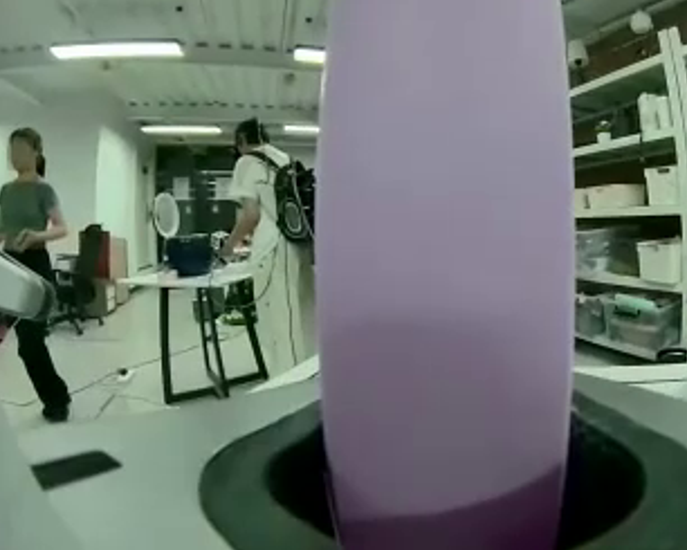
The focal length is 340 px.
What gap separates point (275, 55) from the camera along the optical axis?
3431 mm

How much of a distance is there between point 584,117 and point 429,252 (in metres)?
3.292

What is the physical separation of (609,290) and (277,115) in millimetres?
5114

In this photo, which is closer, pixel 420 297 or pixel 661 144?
pixel 420 297

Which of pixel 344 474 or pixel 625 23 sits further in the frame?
pixel 625 23

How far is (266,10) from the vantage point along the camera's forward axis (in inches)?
102.32

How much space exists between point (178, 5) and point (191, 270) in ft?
7.925

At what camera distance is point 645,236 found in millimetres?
1754

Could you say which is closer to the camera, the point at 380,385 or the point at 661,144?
the point at 380,385

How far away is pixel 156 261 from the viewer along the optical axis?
6.887 metres

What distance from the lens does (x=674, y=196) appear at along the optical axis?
3.904ft

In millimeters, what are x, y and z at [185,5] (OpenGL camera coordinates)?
(-1600, 2258, -2495)

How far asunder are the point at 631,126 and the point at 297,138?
15.257 ft

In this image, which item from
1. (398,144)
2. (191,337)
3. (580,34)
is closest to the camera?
(398,144)

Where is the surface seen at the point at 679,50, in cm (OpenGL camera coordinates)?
(167.1, 111.8, -91.5)

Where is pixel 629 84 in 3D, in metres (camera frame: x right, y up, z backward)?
(1.765, 1.176, -1.397)

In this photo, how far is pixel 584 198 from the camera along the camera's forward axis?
5.994 feet

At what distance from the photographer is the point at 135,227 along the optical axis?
236.44 inches

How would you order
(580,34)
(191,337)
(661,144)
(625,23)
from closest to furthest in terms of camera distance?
1. (661,144)
2. (625,23)
3. (580,34)
4. (191,337)

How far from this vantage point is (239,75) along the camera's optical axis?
4034 millimetres

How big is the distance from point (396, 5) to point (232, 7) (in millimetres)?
3563

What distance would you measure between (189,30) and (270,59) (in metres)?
0.927

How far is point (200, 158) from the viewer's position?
5894mm
